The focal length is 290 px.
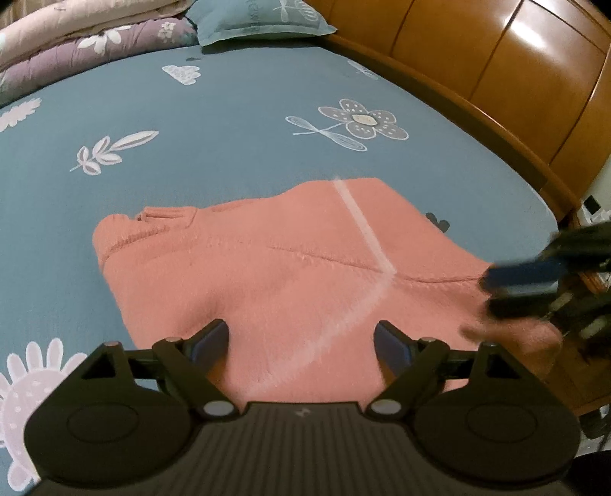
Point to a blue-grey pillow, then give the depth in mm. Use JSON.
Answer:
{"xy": [256, 19], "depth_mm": 540}

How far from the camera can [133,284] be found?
151mm

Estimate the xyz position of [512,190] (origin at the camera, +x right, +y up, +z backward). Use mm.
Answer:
(429, 134, -448)

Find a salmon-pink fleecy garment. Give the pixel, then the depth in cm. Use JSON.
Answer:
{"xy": [275, 267], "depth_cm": 17.2}

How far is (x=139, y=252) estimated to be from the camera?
0.538ft

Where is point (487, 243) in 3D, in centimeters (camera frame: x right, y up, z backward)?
(24.6, 1.7, -31.7)

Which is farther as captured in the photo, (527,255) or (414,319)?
(527,255)

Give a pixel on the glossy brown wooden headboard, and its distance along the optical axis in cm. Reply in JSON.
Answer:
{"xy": [508, 72], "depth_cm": 42.5}

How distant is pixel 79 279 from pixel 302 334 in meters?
0.188

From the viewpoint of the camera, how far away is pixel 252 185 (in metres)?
0.283

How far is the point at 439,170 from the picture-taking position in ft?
1.311

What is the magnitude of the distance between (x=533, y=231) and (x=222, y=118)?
0.546 metres

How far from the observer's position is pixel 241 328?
0.147m

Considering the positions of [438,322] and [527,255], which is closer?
[438,322]

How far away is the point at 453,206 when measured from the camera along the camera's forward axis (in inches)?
13.63

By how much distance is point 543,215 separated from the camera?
43.1 cm

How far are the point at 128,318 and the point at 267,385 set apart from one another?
0.285 feet

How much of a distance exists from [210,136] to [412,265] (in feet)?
0.924

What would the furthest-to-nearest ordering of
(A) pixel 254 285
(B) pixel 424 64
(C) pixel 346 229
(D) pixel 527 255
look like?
1. (B) pixel 424 64
2. (D) pixel 527 255
3. (C) pixel 346 229
4. (A) pixel 254 285

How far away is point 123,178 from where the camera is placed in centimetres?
25.2
